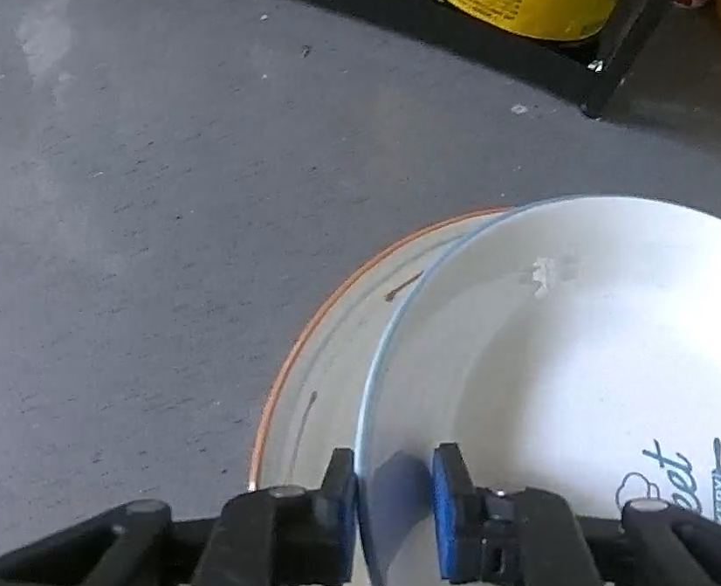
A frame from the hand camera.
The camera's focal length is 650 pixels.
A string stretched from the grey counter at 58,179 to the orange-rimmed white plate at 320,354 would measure 13.2 cm.
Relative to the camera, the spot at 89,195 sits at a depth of 23.2 cm.
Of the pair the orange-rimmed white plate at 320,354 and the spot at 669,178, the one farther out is the spot at 669,178.
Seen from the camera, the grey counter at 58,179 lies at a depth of 23.3 cm.
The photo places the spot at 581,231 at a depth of 18.1 cm.
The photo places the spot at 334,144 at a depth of 25.9 cm.
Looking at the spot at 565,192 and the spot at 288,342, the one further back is the spot at 565,192.
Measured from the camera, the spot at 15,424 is 19.2 cm away.
